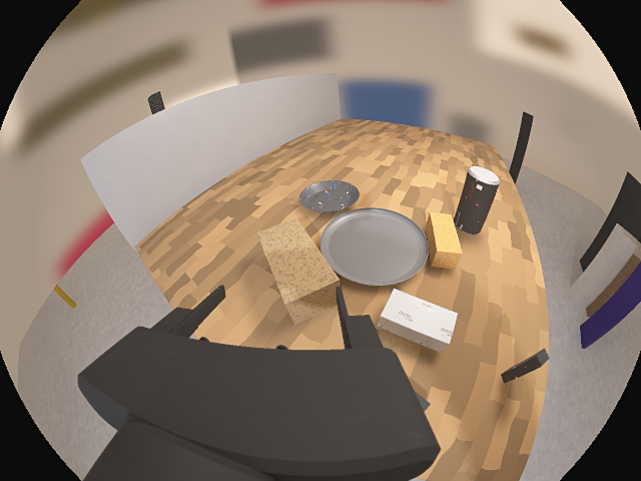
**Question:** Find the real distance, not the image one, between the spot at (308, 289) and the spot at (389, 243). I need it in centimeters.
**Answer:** 18.2 centimeters

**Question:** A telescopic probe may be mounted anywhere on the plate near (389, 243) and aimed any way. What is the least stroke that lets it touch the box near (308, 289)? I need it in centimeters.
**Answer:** 1.2 centimeters

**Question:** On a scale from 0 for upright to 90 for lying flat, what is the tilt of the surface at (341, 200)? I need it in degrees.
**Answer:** 89 deg

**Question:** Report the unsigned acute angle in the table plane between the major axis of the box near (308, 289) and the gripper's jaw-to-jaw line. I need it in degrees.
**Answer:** 65 deg

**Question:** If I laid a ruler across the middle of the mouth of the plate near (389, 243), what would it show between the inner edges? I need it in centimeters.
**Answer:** 18.5 centimeters

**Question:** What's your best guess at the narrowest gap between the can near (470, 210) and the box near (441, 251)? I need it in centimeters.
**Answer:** 2.6 centimeters

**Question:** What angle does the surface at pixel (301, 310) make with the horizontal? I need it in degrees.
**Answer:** 90 deg

